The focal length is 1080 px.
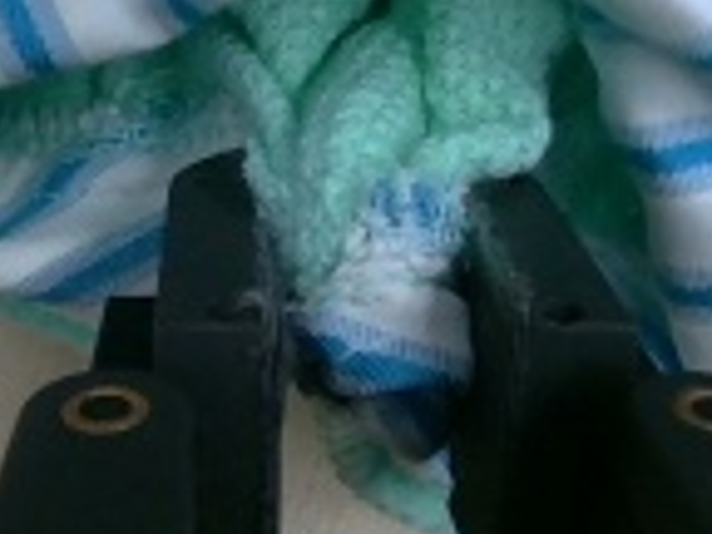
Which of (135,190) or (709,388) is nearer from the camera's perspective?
(709,388)

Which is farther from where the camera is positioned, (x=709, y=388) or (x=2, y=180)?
(x=2, y=180)

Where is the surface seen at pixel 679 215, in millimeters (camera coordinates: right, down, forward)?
(27, -5, 95)

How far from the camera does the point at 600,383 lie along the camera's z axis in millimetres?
80

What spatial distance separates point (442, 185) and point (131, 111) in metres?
0.032

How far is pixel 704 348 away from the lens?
0.104 m

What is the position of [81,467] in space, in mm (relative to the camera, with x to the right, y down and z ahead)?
(-17, 12, 66)

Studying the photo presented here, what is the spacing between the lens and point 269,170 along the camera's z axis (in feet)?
0.312

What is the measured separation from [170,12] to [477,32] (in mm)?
29

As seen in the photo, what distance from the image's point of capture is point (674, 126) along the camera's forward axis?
0.300 ft

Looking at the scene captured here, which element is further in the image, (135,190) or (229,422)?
(135,190)

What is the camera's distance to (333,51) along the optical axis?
0.327 ft

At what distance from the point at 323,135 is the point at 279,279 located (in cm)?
1.4

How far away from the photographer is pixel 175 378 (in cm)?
7.7

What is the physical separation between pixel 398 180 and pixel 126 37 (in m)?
0.027

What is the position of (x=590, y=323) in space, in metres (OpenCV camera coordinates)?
(0.016, 0.004, 0.079)

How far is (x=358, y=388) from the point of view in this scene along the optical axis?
93mm

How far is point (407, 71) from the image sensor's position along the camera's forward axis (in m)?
0.098

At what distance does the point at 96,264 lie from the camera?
0.366 ft
